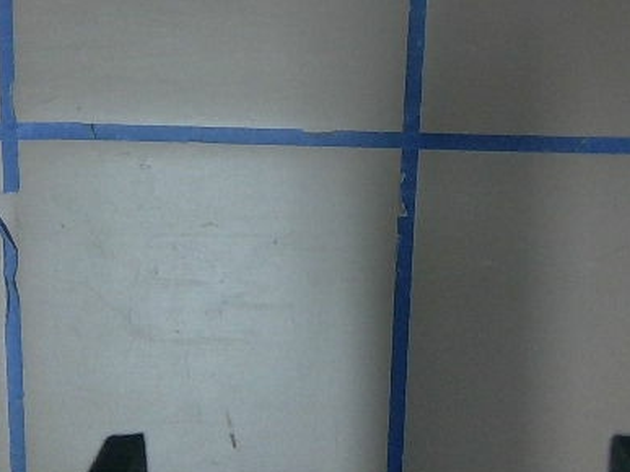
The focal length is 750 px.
what depth is the surface at (546, 401) at
Use a full sentence.
=> The depth of the surface at (546, 401) is 481 mm.
what depth is the surface at (108, 332) at
Use a full sentence.
=> The image puts the surface at (108, 332) at a depth of 480 mm.
What's the range from the camera to the surface at (560, 253)? Use a full sentence.
=> The camera is separated from the surface at (560, 253) by 460 mm.
Is the gap between the camera and the surface at (468, 238) smaller than 850 mm?
=> yes
depth of the surface at (205, 134)
Use a full sentence.
=> The z-distance from the camera to the surface at (205, 134) is 451 mm.
What is the depth value of the surface at (269, 15)? Use a full sentence.
=> The distance from the camera to the surface at (269, 15) is 434 mm.
How far away from the viewer does the surface at (411, 176) sit? Use a full sentence.
=> As far as I can tell, the surface at (411, 176) is 453 mm from the camera.
